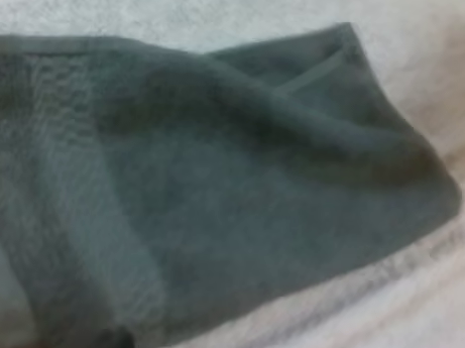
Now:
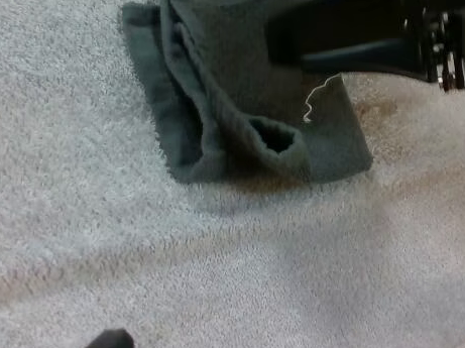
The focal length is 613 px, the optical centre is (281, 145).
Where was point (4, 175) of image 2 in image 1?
out of view
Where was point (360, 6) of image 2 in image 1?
moved
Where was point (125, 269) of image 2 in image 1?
out of view
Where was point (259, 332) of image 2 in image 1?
out of view
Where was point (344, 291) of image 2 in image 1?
out of view
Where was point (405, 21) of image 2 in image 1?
moved
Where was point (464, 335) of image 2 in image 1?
out of view
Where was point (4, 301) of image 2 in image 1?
out of view
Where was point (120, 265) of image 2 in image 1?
out of view
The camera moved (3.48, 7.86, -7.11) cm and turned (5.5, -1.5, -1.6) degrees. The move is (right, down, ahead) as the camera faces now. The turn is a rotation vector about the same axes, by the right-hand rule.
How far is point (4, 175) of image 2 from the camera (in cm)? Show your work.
In image 1: out of view, so can't triangulate
Estimated depth ≈ 28.2 cm
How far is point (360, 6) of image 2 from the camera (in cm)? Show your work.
In image 1: it moved, so can't triangulate
Estimated depth ≈ 26.5 cm
